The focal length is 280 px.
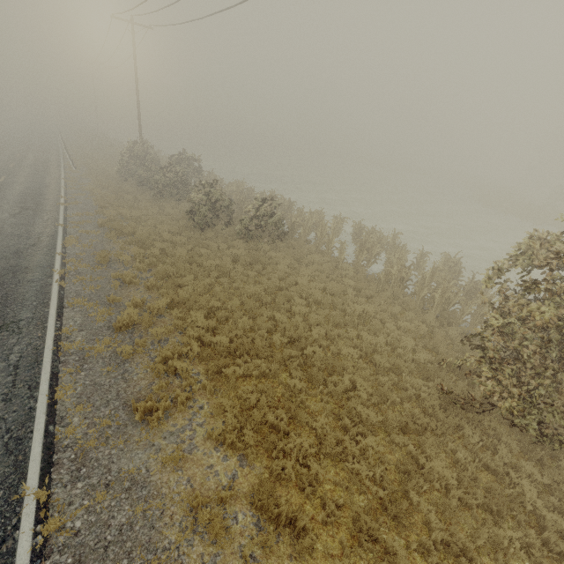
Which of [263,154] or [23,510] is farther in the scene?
[263,154]

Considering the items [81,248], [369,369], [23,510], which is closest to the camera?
[23,510]

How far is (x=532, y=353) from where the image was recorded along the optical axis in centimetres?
582

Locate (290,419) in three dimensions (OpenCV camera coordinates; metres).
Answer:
(0.21, 3.50, 7.20)

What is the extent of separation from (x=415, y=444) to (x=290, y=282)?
7574 millimetres

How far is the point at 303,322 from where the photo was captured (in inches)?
411

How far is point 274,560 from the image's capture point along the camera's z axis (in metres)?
4.74

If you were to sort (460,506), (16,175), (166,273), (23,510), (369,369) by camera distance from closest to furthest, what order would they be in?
(23,510) < (460,506) < (369,369) < (166,273) < (16,175)

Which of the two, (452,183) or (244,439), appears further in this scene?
(452,183)

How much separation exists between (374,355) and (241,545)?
6.24 m

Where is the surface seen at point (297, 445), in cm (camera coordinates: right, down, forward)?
(34, 359, 620)

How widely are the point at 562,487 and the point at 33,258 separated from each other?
1822 cm

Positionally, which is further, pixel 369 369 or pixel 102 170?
pixel 102 170

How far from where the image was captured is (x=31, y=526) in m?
4.61

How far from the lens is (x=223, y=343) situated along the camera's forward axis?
8.85 meters

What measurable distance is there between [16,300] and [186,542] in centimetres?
937

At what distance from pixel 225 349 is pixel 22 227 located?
44.4 feet

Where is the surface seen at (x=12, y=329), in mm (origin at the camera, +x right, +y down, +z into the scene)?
(-7869, 1378, 8242)

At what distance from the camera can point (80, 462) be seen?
18.5 feet

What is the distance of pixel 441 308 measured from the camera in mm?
12203

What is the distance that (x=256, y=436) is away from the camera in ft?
20.5
